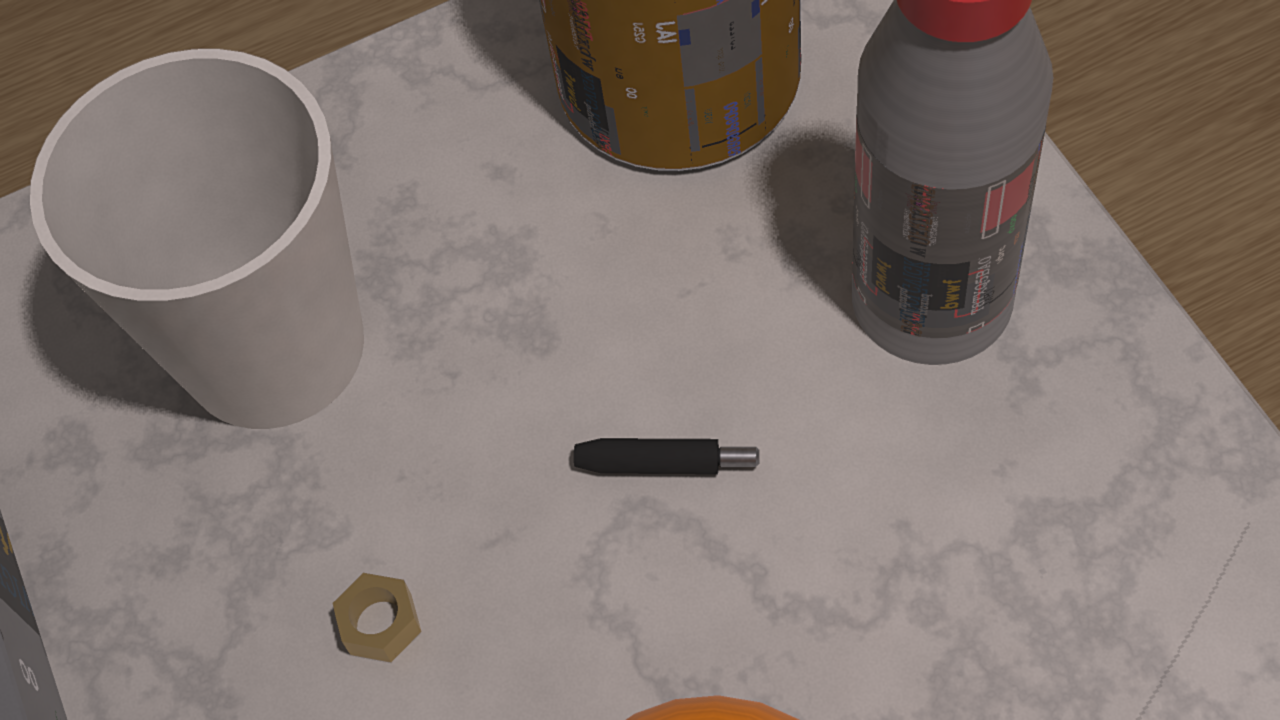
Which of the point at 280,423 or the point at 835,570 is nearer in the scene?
the point at 835,570

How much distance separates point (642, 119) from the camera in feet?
1.699

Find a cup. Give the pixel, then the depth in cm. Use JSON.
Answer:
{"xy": [199, 211], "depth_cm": 50.6}

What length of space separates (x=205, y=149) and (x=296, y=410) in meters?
0.075

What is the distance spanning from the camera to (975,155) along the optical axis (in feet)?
1.373

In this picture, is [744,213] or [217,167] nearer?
[217,167]

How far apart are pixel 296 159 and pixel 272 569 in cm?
10.9

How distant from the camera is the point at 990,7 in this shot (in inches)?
15.17

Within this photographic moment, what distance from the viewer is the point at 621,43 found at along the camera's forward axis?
1.606 ft

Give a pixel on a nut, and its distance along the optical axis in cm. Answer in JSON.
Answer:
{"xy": [370, 595], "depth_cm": 47.9}

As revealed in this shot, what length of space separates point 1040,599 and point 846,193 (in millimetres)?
134

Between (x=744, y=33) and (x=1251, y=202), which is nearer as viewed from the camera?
(x=744, y=33)

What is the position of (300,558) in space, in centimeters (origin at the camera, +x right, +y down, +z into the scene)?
(-9.1, 5.3, 49.2)

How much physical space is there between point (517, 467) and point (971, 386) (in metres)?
0.125

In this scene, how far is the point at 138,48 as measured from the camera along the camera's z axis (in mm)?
1371

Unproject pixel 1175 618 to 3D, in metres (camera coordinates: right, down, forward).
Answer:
(0.135, 0.065, 0.463)

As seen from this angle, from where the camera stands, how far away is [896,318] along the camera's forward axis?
0.488 m

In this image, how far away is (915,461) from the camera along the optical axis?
19.30 inches

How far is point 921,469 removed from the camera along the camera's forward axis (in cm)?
48.9
